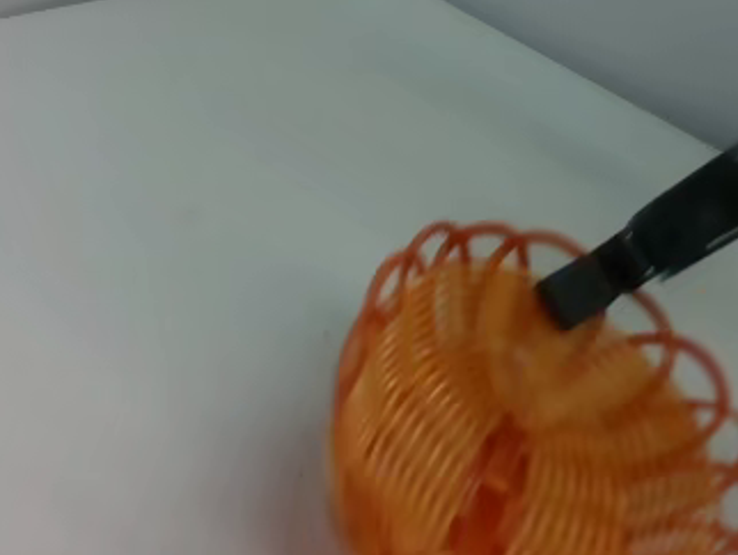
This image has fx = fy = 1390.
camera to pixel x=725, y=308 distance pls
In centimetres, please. 64.2 cm
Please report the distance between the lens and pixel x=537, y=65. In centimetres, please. 84.8 cm
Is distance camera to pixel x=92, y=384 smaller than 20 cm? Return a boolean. false
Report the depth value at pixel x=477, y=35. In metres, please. 0.852 m
